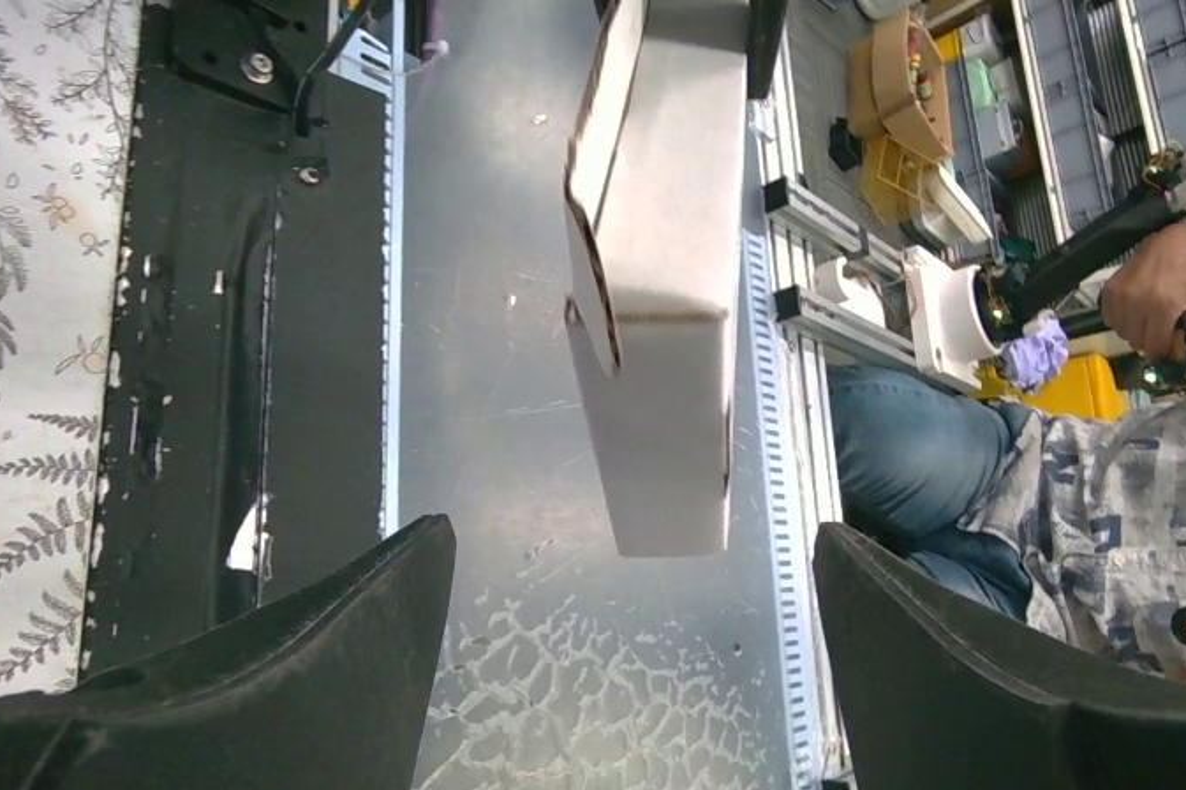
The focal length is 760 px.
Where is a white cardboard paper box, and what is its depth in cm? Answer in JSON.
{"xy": [656, 163], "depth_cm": 14.0}
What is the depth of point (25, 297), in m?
0.29
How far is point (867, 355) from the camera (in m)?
0.81
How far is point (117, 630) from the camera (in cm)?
29.3
